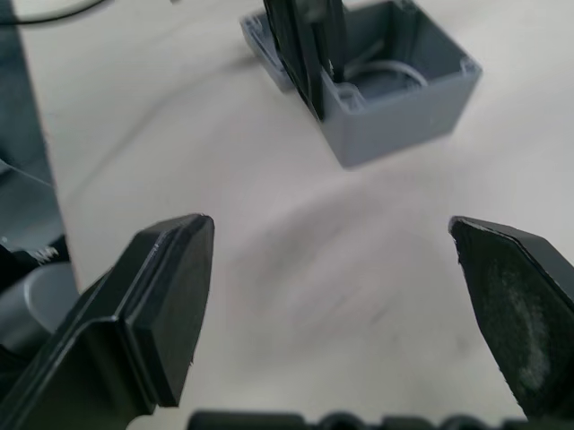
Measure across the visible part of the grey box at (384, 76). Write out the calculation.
Actual size ≈ 7.1 cm
Opposite edges: (323, 97), (461, 50)
Apparent size = √((461 − 323)² + (97 − 50)²) = 146 px
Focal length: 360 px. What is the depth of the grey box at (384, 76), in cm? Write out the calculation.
Depth = focal length × actual size / apparent size = 360 × 7.1 / 146 = 17.5 cm
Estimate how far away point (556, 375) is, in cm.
6.3
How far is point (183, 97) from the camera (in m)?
0.238
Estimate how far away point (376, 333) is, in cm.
14.7
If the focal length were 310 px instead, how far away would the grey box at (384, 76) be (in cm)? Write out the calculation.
Depth = focal length × actual size / apparent size = 310 × 7.1 / 146 = 15.1 cm
